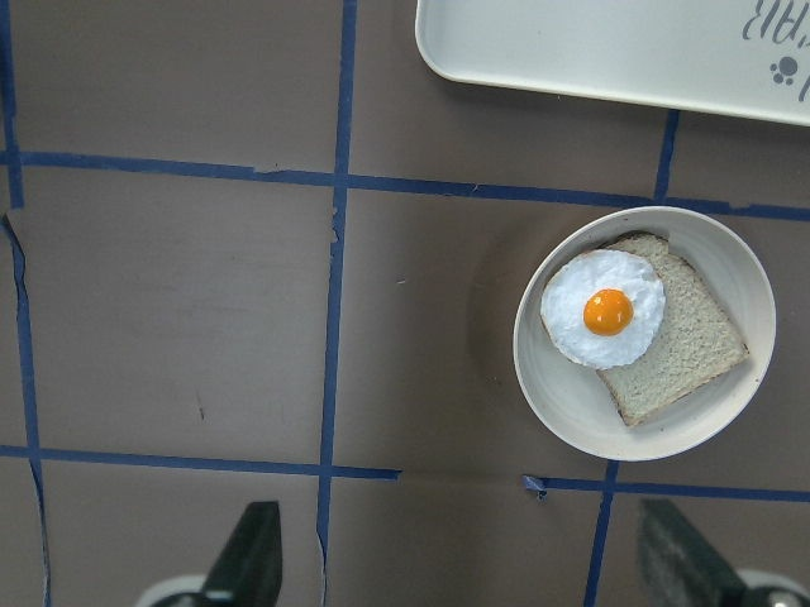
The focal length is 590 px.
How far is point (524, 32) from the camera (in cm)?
41.6
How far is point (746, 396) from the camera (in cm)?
45.6
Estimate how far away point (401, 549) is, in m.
0.512
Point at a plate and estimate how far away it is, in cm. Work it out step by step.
Location: (566, 392)
Endpoints: (549, 429), (740, 238)
Span in the image = sqrt((740 - 549)^2 + (429 - 238)^2) = 270 px
Real span ≈ 19.8 cm
Distance from the camera = focal length * real span / span in the image = 590 * 19.8 / 270 = 43.3 cm
